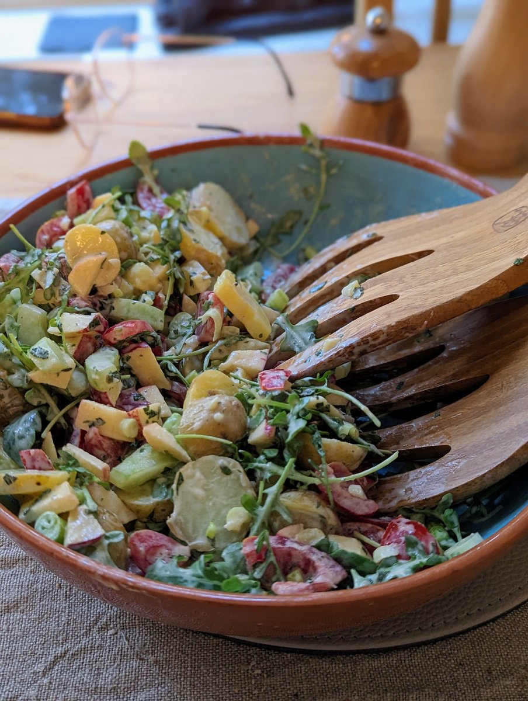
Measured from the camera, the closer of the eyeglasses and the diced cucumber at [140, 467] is the diced cucumber.
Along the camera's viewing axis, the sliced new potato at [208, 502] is 16.2 inches out.
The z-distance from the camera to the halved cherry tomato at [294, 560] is 15.5 inches.
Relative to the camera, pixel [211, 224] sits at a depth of 20.9 inches.
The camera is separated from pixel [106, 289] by 18.4 inches.
